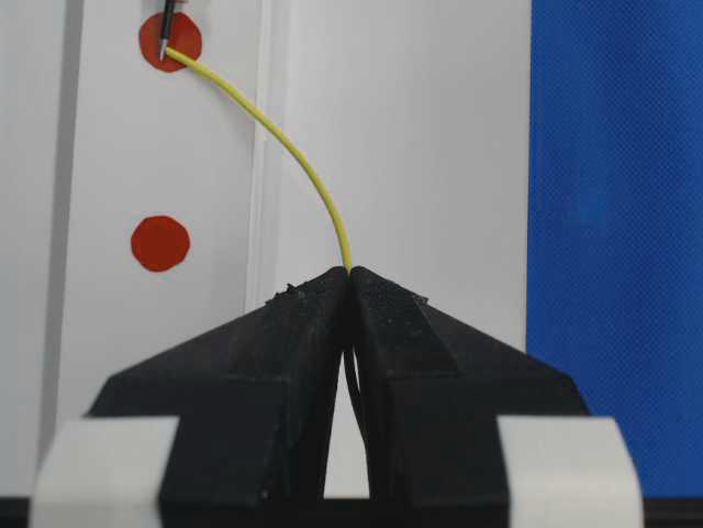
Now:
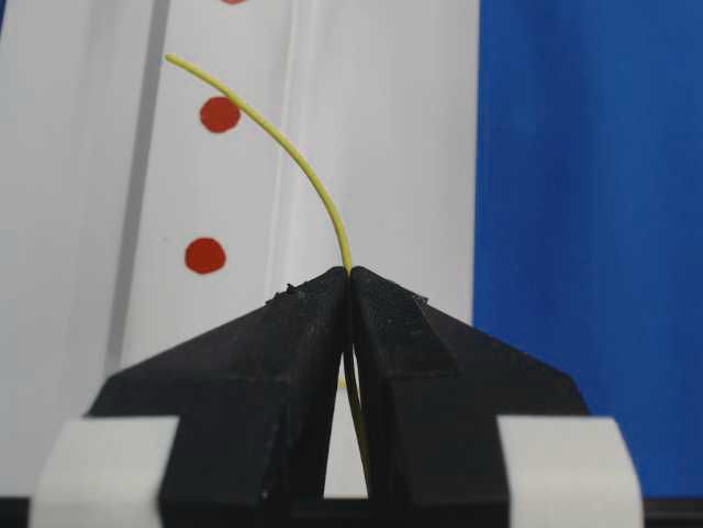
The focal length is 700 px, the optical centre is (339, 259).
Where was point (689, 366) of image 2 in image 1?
out of view
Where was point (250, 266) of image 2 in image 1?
hidden
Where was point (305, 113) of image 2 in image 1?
[286, 219]
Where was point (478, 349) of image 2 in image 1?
on the gripper
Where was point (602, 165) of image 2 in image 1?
out of view
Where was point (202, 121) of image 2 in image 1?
[135, 256]
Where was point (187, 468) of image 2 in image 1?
on the gripper
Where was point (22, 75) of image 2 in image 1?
out of view
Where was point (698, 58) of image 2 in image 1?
out of view
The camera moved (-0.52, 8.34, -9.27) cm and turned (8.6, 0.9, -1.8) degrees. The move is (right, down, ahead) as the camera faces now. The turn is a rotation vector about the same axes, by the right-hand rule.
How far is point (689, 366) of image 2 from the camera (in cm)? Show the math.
In image 1: out of view, so can't triangulate
Depth ≈ 29.1 cm
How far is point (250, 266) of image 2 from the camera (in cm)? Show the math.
In image 1: hidden, so can't triangulate
Depth ≈ 27.9 cm
